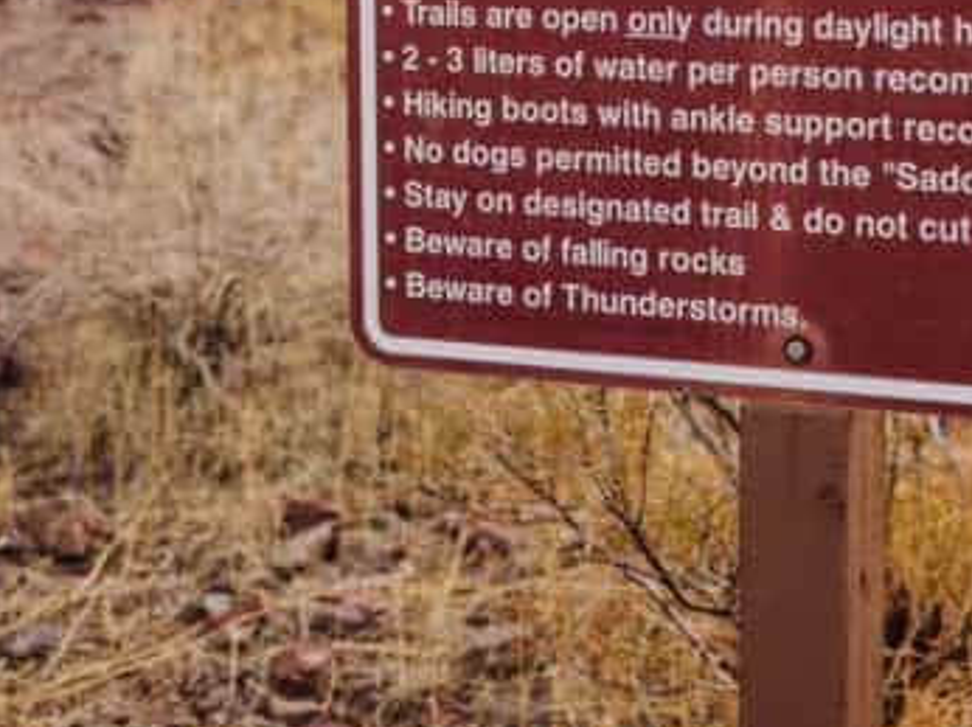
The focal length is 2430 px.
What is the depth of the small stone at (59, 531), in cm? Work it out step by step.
Edges: (21, 530), (110, 530)
Physical span ≈ 13.5 cm
Apparent span = 110 − 21 = 89 px
Distance = focal length × physical span ÷ apparent span = 2430 × 13.5 ÷ 89 = 368.6 cm
